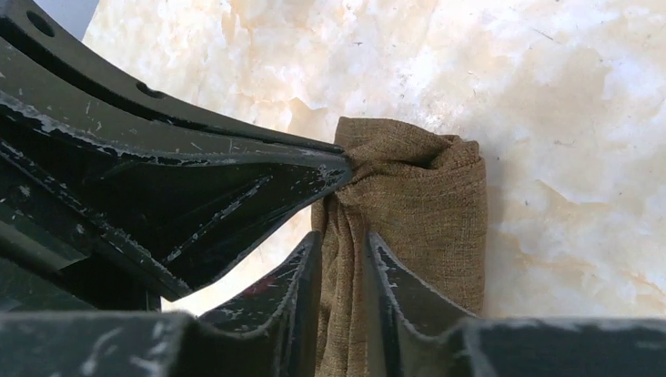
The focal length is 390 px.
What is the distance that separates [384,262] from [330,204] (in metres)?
0.094

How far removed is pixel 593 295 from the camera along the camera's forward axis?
5.81 inches

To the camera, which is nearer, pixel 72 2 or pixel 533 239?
pixel 533 239

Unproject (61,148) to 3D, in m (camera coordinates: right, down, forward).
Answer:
(-0.068, -0.010, 0.102)

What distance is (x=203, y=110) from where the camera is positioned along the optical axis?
144mm

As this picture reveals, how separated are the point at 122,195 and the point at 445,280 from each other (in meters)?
0.126

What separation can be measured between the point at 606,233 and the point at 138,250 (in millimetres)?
169

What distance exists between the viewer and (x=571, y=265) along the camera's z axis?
15.3 cm

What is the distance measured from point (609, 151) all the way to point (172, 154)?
15.9cm

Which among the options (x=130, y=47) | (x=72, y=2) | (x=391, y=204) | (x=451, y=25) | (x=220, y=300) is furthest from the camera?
(x=72, y=2)

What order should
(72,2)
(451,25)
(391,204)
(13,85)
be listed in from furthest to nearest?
(72,2) > (451,25) > (391,204) > (13,85)

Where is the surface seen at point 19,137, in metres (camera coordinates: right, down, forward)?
(-0.072, -0.012, 0.093)

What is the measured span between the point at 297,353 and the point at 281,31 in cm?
22.4

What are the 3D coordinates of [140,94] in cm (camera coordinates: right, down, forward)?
(-6.2, -3.0, 12.9)

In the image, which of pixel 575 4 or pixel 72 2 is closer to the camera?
pixel 575 4

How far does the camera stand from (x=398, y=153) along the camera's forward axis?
161 mm

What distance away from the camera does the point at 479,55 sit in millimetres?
181

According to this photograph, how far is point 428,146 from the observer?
0.523 ft

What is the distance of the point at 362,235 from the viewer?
0.188m

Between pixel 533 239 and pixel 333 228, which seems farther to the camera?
pixel 333 228

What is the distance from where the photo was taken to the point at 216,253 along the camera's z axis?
0.506 feet

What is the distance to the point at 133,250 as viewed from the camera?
0.414ft

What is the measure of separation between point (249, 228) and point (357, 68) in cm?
11.4
